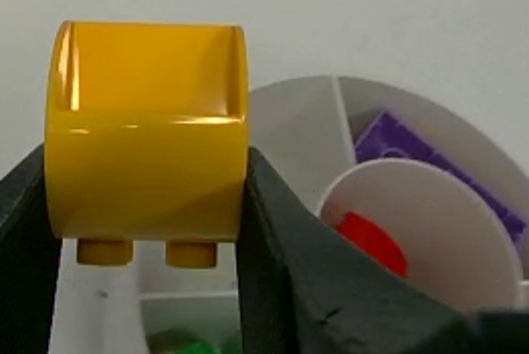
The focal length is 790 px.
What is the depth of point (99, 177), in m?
0.12
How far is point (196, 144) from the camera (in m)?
0.12
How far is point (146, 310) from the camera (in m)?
0.22
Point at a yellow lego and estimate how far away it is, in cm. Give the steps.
Location: (146, 114)
Opposite edges: (142, 239), (150, 25)
Size in the image = sqrt((150 - 142)^2 + (239 - 25)^2) = 214 px
Real size: about 3.5 cm
Depth = focal length * real size / size in the image = 790 * 3.5 / 214 = 12.9 cm
